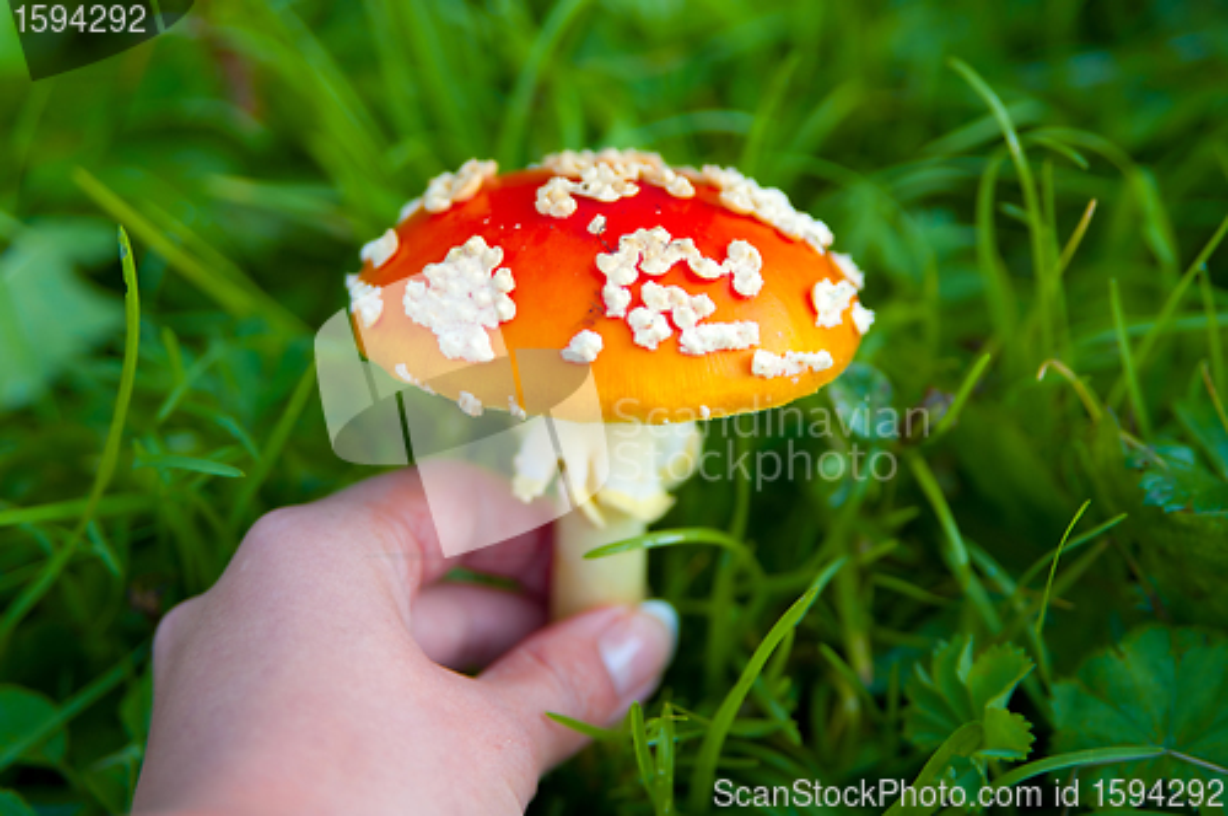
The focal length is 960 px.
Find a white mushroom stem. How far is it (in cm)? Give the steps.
Location: (602, 500)
Endpoints: (573, 613), (622, 423)
Apparent size = √((622 - 573)² + (613 - 423)²) = 196 px
Real size ≈ 4.0 cm
Distance = focal length · real size / apparent size = 960 · 4.0 / 196 = 19.6 cm
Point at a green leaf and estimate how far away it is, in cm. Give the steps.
Location: (968, 699)
Endpoints: (907, 684), (1030, 726)
Apparent size = √((1030 - 907)² + (726 - 684)²) = 130 px
Real size ≈ 2.4 cm
Distance = focal length · real size / apparent size = 960 · 2.4 / 130 = 17.7 cm
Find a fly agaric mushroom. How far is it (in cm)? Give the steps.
Location: (610, 318)
Endpoints: (354, 303), (860, 337)
Apparent size = √((860 - 354)² + (337 - 303)²) = 507 px
Real size ≈ 8.5 cm
Distance = focal length · real size / apparent size = 960 · 8.5 / 507 = 16.1 cm
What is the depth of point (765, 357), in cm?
15.6
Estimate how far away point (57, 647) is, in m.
0.214
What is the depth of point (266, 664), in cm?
14.6
